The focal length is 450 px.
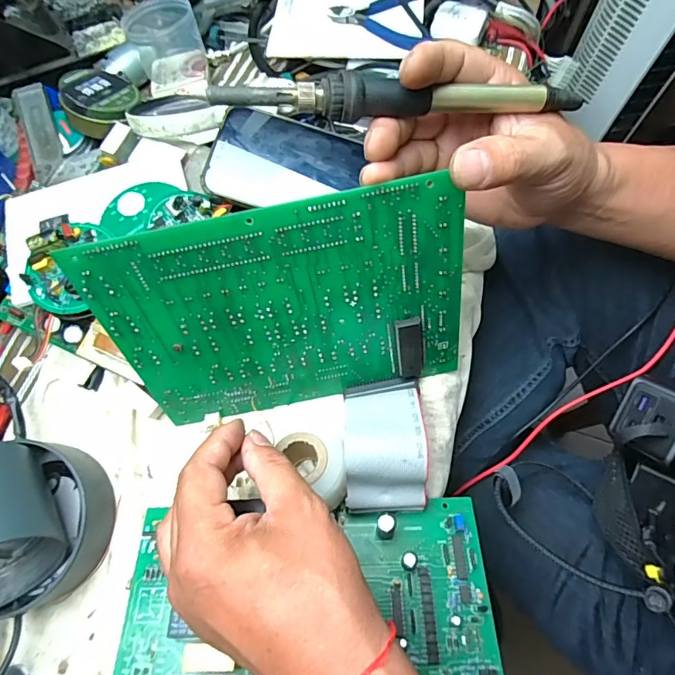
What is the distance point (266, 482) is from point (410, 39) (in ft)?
1.255

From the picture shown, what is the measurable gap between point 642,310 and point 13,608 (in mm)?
511

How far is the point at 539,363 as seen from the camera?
39.5 centimetres

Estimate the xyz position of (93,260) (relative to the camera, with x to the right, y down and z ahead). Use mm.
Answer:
(-129, -41, 239)

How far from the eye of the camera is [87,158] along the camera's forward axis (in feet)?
1.325

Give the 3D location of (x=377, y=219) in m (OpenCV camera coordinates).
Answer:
(0.021, -0.063, 0.243)

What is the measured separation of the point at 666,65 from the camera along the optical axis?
22.79 inches

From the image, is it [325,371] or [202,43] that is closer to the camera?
[325,371]

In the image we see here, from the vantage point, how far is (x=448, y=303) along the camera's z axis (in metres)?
0.291

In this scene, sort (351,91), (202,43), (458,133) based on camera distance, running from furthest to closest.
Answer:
(202,43) → (458,133) → (351,91)

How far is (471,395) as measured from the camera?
40.4 cm

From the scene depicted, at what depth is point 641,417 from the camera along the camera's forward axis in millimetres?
331

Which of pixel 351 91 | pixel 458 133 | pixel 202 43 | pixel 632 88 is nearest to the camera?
pixel 351 91

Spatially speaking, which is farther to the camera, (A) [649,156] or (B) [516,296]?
(B) [516,296]

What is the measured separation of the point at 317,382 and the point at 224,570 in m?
0.160

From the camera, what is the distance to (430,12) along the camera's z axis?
0.447 m

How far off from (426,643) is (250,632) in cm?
13.9

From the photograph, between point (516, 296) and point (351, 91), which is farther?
point (516, 296)

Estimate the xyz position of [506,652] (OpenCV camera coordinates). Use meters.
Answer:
(0.323, 0.601, 0.865)

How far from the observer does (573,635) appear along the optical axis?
1.292 feet

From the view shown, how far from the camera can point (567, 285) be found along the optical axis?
391 mm

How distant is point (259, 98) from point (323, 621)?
23.4 cm

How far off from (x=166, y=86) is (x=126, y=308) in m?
0.276
